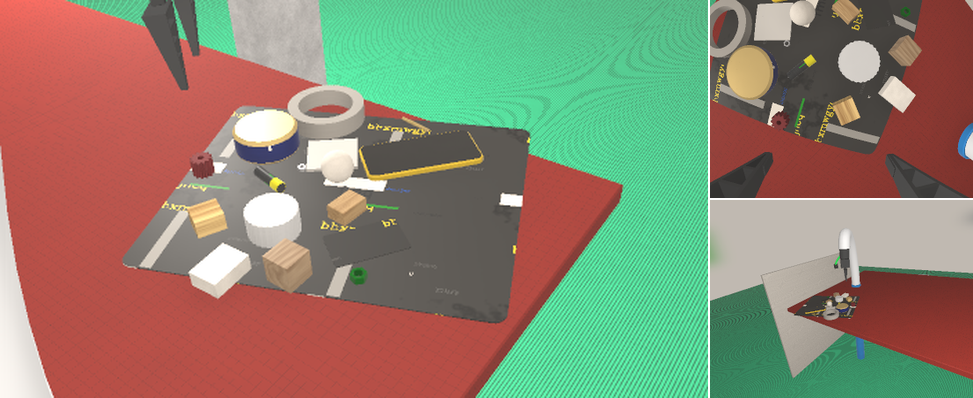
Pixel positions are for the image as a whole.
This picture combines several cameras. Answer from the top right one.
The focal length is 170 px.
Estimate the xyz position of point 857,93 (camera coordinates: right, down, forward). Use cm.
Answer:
(2.6, -0.9, 27.7)

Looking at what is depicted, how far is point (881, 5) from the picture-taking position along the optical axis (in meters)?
0.251

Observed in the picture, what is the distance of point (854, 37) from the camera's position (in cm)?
25.9

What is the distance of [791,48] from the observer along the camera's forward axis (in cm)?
25.4

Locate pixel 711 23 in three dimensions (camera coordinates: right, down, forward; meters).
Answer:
(-0.240, -0.132, 0.220)

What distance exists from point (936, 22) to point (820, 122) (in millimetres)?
288

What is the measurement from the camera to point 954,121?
1.019ft

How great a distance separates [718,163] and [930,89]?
0.471 meters

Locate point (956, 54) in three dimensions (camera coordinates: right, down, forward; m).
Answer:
(0.240, -0.083, 0.282)

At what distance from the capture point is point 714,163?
0.940 ft

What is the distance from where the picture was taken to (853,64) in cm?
23.8

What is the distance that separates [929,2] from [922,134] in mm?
258

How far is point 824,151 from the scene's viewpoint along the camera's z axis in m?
0.295

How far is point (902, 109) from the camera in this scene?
0.884ft

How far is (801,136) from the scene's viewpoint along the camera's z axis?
0.285 meters
